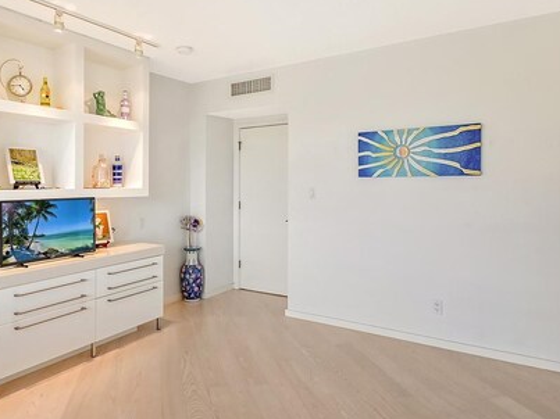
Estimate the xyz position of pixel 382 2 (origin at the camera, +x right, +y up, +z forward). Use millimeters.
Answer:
(687, 1424, 2765)

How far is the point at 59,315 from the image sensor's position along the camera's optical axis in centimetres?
274

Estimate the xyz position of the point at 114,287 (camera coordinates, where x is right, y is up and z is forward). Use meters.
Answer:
(-1.38, -0.65, 3.18)

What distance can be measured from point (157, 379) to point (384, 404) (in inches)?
59.1

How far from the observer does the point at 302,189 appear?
163 inches

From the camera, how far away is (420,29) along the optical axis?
3.34 metres

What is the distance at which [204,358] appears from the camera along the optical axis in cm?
316

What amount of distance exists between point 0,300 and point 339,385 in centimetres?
232

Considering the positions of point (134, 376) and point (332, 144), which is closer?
point (134, 376)

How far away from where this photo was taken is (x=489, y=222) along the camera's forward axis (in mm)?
3389

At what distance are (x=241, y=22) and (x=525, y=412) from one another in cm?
316

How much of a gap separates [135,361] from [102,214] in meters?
1.36

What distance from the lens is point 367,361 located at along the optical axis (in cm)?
327

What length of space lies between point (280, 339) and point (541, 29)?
3.17 metres

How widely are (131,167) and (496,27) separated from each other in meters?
3.34

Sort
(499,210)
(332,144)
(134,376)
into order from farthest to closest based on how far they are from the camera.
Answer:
1. (332,144)
2. (499,210)
3. (134,376)

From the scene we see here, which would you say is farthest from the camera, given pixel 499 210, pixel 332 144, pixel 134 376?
pixel 332 144

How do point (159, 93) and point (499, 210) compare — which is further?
point (159, 93)

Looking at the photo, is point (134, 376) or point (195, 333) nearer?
point (134, 376)

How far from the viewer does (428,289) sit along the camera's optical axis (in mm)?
3625

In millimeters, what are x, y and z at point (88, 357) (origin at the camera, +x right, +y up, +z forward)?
(-1532, -1177, 3056)

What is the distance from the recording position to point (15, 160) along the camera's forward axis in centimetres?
283

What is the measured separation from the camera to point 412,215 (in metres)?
3.66
